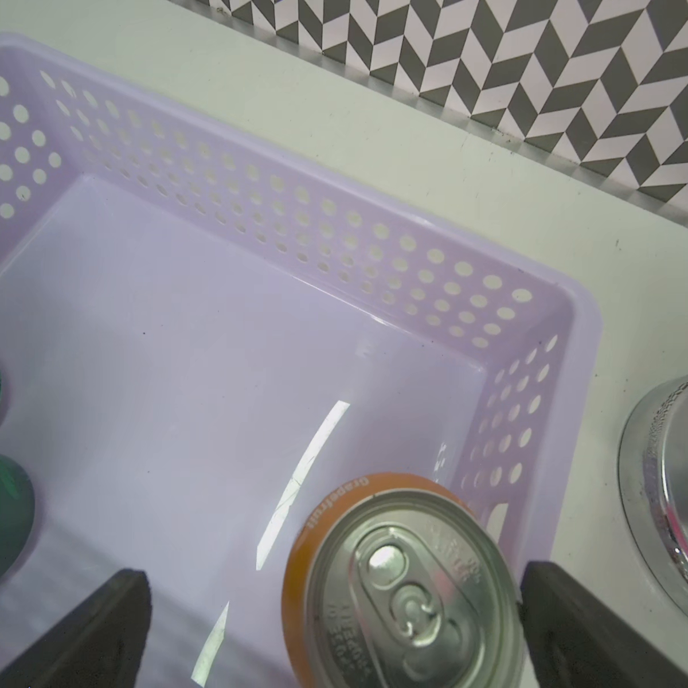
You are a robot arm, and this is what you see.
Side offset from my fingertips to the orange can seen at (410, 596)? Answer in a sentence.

It comes to 2.1 centimeters right.

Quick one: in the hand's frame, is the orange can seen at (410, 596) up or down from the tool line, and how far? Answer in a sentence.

Move 0.3 centimeters down.

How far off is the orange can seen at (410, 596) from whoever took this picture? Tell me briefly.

About 9.4 centimeters from the camera.

